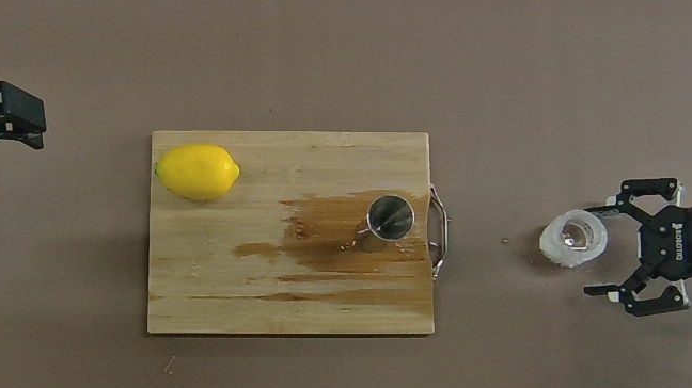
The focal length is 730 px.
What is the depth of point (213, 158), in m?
0.820
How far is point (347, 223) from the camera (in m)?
0.865
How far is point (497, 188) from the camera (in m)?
0.893
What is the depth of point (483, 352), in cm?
86.7
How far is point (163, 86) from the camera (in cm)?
90.2
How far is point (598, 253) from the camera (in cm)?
86.2
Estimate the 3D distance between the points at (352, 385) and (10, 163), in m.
0.492
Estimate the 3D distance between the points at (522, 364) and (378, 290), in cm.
19.2
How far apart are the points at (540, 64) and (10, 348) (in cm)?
73.7
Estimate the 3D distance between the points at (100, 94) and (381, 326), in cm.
44.3
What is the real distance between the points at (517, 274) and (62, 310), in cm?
54.6
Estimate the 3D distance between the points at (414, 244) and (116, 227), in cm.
35.8
